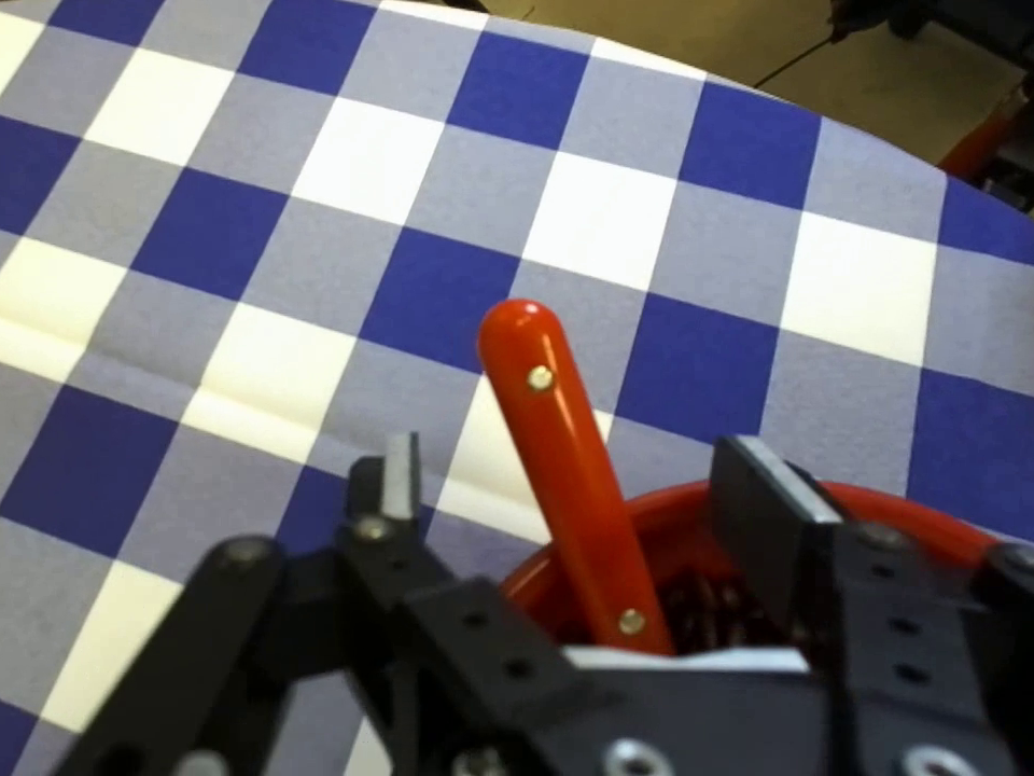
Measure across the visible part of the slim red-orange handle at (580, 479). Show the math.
True size ≈ 1.6 cm
Endpoints: (536, 497), (612, 468)
Size in the image = √((612 − 536)² + (497 − 468)²) = 81 px
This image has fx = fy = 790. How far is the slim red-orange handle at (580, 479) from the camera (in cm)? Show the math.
Distance from the camera = focal length × true size / size in the image = 790 × 1.6 / 81 = 15.6 cm
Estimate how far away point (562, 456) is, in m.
0.15
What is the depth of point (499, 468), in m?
0.23
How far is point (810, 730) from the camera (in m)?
0.09
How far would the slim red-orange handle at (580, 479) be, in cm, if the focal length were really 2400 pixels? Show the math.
Distance from the camera = focal length × true size / size in the image = 2400 × 1.6 / 81 = 47.4 cm
